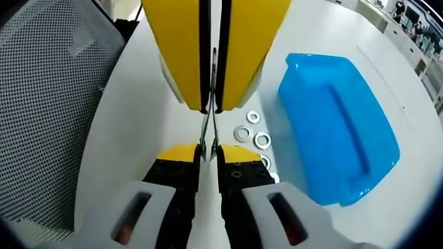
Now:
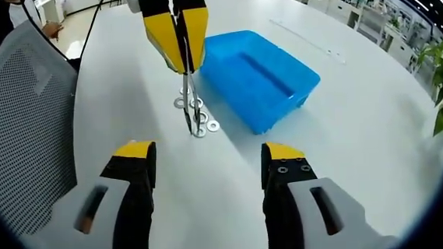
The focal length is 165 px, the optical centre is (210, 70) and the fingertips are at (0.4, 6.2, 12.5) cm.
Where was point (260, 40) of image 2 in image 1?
[356, 75]
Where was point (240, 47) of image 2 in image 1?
[333, 76]
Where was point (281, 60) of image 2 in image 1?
[369, 110]
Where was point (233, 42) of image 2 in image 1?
[326, 67]
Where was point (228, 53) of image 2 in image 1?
[317, 80]
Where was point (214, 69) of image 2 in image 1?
[296, 97]
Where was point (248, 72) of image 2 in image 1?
[332, 116]
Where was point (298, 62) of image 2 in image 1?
[386, 121]
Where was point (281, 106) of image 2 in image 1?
[354, 186]
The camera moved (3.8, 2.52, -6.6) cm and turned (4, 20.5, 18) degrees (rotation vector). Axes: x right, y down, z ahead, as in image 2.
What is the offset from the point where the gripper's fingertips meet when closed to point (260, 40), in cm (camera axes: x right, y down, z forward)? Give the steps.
Same point in image 1: (356, 75)
Lens distortion: too large to triangulate
Estimated depth ~ 28.8 cm
Right of the camera ~ 9.1 cm
Down from the camera ~ -5.6 cm
Offset = (right, down, depth) - fingertips = (9.1, -5.6, 28.8) - (0.4, 6.2, 12.5) = (8.7, -11.8, 16.3) cm
Would closing now pinch that exact spot? no
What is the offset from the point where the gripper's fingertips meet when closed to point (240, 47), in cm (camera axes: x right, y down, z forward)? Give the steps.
Same point in image 1: (333, 76)
Lens distortion: too large to triangulate
Estimated depth ~ 31.4 cm
Right of the camera ~ 5.9 cm
Down from the camera ~ -4.6 cm
Offset = (right, down, depth) - fingertips = (5.9, -4.6, 31.4) - (0.4, 6.2, 12.5) = (5.5, -10.8, 18.9) cm
Would closing now pinch that exact spot? no
